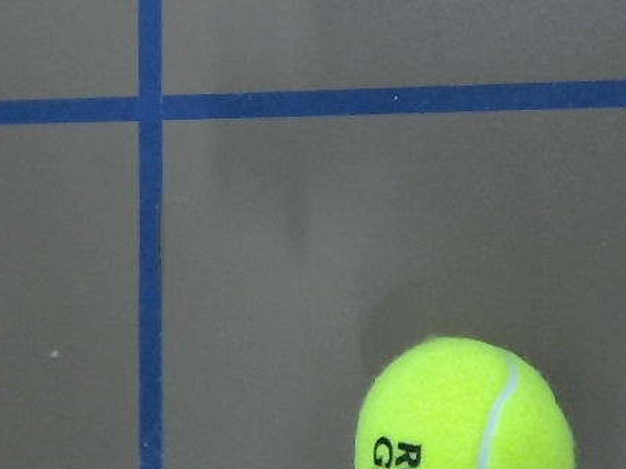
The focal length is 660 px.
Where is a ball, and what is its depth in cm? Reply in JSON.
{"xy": [459, 415], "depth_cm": 17.8}
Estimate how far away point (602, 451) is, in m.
0.233
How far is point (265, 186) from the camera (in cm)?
24.9
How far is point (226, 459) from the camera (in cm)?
25.0
